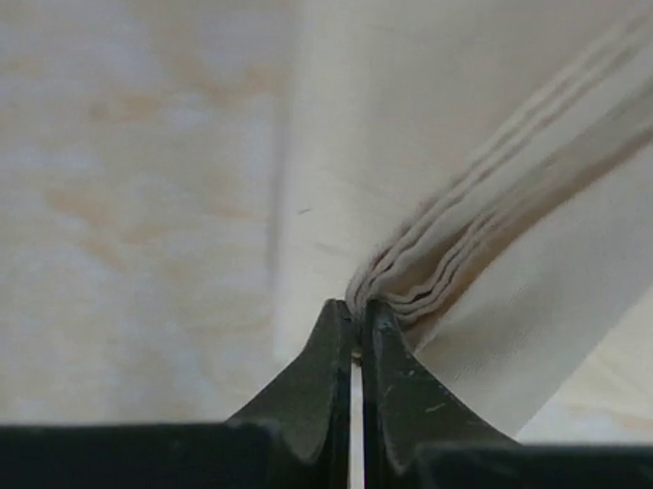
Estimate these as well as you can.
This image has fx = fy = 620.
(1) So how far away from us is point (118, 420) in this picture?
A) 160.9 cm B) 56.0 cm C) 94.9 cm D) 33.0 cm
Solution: D
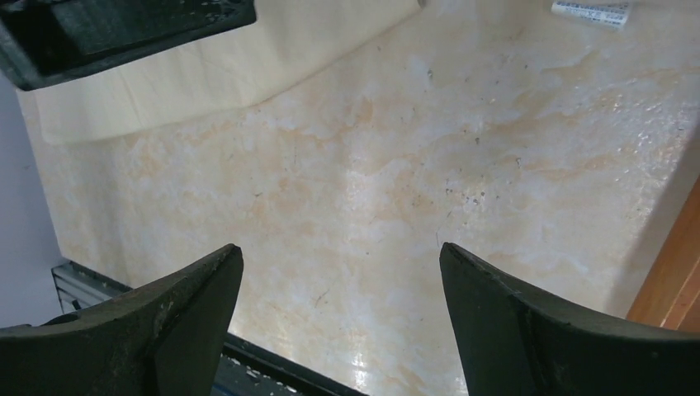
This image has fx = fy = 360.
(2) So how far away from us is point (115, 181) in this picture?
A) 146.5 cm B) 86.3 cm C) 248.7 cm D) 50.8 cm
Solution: D
